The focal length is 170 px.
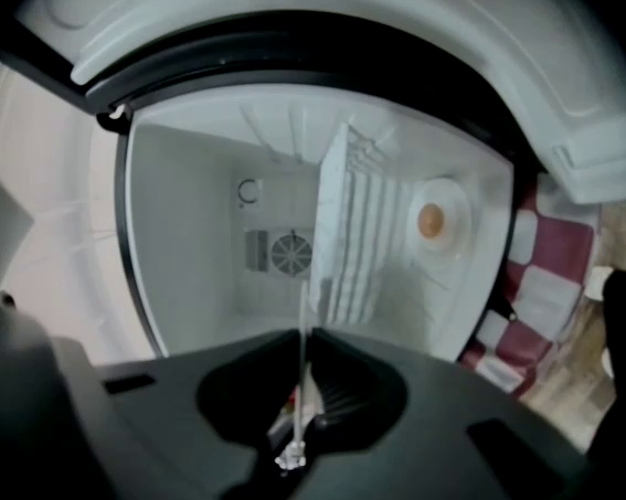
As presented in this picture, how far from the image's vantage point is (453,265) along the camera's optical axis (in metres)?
0.22

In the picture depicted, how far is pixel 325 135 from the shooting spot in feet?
0.52

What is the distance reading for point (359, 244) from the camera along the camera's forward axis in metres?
0.34

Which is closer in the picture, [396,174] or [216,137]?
[216,137]

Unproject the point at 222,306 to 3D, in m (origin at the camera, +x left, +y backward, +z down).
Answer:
(0.175, -0.288, 0.110)

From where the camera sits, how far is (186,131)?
122 mm

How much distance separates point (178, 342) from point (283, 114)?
285 mm

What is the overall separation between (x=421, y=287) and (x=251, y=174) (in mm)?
386

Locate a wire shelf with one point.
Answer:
(354,237)

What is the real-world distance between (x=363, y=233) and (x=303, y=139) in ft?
0.74

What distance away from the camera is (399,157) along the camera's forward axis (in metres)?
0.19

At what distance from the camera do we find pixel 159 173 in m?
0.12

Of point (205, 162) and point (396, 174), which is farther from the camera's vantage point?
point (396, 174)

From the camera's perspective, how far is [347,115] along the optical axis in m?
0.12

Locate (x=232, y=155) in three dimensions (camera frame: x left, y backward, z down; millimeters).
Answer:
(121, -215, -145)

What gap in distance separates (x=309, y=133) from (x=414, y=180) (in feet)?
0.77

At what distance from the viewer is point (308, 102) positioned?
101 mm

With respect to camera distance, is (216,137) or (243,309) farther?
(243,309)
